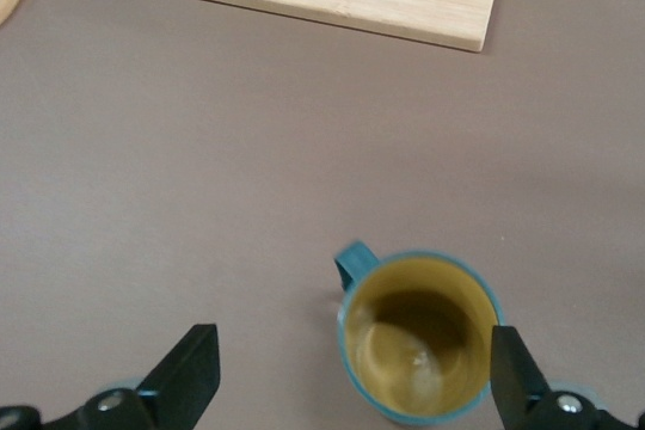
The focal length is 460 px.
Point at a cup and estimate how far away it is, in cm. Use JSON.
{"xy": [434, 350], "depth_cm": 28.6}
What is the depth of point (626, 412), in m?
0.291
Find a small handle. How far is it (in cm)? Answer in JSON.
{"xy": [354, 262], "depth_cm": 25.6}
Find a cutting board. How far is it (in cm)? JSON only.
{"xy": [440, 4], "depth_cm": 46.0}
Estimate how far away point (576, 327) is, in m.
0.318
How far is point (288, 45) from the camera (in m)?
0.454
